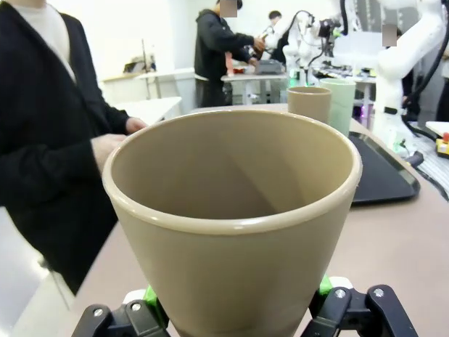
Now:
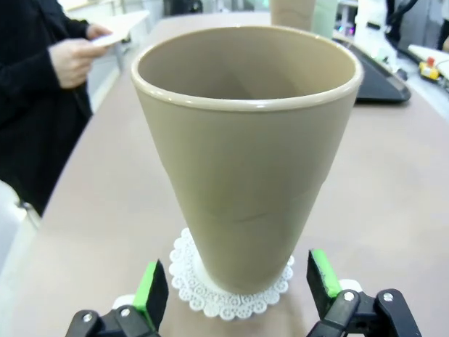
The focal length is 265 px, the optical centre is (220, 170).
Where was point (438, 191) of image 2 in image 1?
[435, 283]
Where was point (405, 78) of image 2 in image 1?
[421, 160]
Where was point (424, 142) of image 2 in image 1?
[428, 236]
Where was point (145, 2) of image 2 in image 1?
[178, 81]
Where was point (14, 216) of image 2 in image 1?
[36, 274]
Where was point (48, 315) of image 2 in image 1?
out of view
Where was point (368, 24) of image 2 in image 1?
[386, 109]
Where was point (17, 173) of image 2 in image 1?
[52, 245]
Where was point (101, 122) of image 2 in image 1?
hidden
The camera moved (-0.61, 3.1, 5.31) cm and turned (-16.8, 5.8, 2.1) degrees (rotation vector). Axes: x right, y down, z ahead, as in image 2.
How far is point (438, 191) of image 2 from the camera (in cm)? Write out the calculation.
Match in image 1: (435, 283)
Lens distortion: too large to triangulate
Estimated depth ~ 23.0 cm
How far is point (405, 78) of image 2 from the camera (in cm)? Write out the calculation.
Match in image 1: (421, 160)
Lens distortion: too large to triangulate
Estimated depth ~ 72.0 cm
